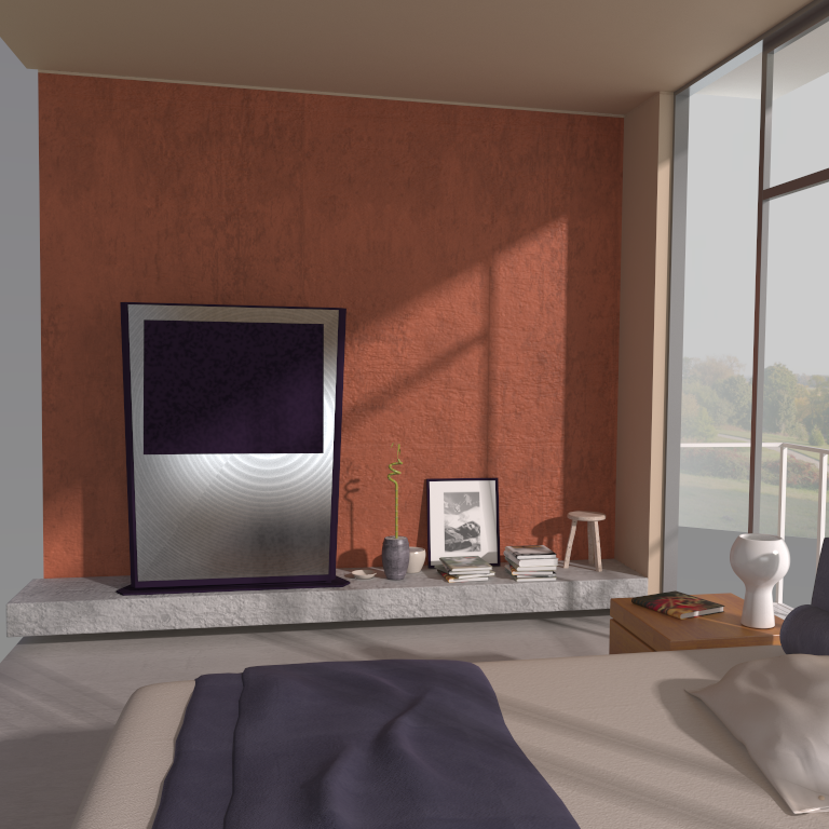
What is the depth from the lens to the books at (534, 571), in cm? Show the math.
Edges: (508, 571), (555, 574)
Real size across the view ~ 28.7 cm
Size in pixels = sqrt((555 - 508)**2 + (574 - 571)**2) = 47 px
Focal length ~ 960 px
Depth = focal length * real size / size in pixels = 960 * 28.7 / 47 = 586.2 cm
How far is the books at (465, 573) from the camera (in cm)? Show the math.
Edges: (437, 571), (493, 574)
Real size across the view ~ 33.5 cm
Size in pixels = sqrt((493 - 437)**2 + (574 - 571)**2) = 56 px
Depth = focal length * real size / size in pixels = 960 * 33.5 / 56 = 574.3 cm
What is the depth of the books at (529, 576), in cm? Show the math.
Edges: (511, 575), (556, 576)
Real size across the view ~ 27.3 cm
Size in pixels = sqrt((556 - 511)**2 + (576 - 575)**2) = 45 px
Depth = focal length * real size / size in pixels = 960 * 27.3 / 45 = 582.4 cm
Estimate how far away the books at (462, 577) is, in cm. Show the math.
Edges: (440, 575), (492, 574)
Real size across the view ~ 31.3 cm
Size in pixels = sqrt((492 - 440)**2 + (575 - 574)**2) = 52 px
Depth = focal length * real size / size in pixels = 960 * 31.3 / 52 = 577.8 cm
